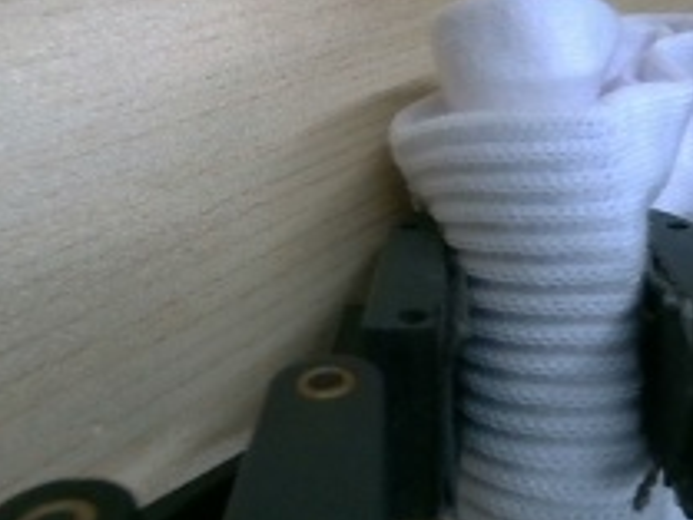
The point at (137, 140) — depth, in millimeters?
94
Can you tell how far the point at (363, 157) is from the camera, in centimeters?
11.3
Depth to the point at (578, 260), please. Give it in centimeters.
7.8
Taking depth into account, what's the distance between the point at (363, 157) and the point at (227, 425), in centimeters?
4.4
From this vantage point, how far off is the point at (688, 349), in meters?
0.068
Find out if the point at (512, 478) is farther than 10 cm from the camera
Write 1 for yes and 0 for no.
0
